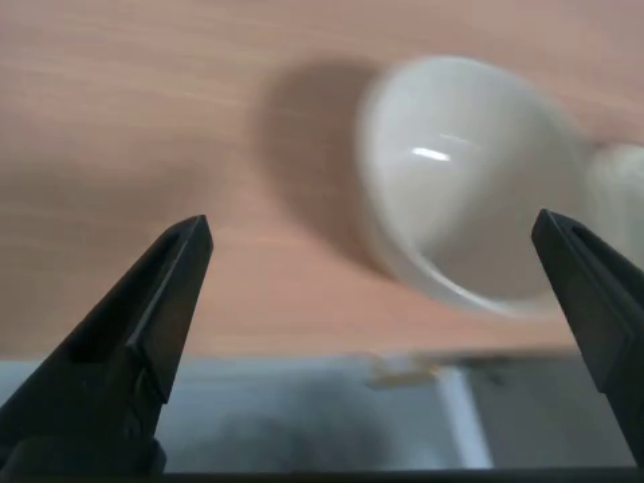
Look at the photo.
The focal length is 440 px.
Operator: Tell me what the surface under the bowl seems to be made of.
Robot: It seems to be made of wood, or something with a wood-grain finish.
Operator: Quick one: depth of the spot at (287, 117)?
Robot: 25.0 cm or so.
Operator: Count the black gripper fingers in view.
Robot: There are two black gripper fingers.
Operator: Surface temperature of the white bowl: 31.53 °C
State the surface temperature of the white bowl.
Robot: 31.53 °C
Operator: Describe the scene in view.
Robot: A glossy white bowl sits on a light wooden surface between two black gripper fingers, with part of another pale object at the right edge. Beyond the edge of the wood, the lower part of the view is grey and has a small yellowish piece near the wood's edge. The whole picture is blurry.
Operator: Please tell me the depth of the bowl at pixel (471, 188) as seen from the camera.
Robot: It's 25.9 cm away.
